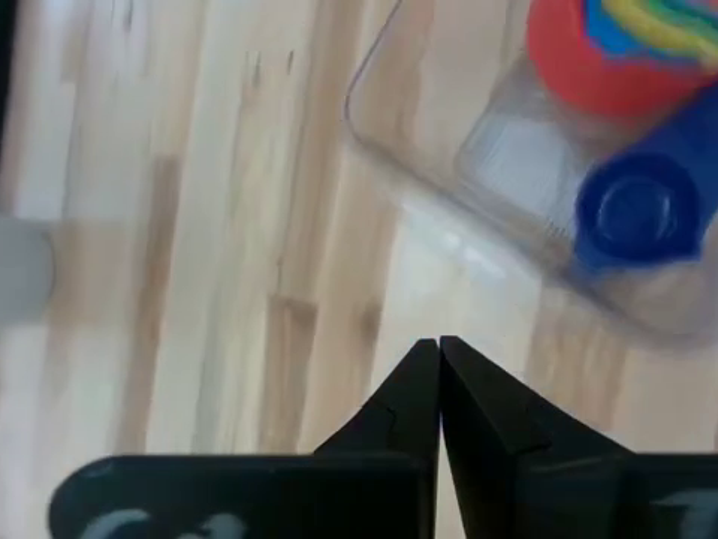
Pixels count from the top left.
Relative to the camera, the spot at pixel (295, 54) sits at a depth of 32.6cm.
Relative to the camera, the spot at pixel (628, 154) sits at a depth of 21.6cm.
Relative to the camera, the spot at pixel (317, 157) sits at a depth of 31.5cm.
Relative to the camera, the dark blue cup at (640, 210) sits at a depth of 21.3cm.
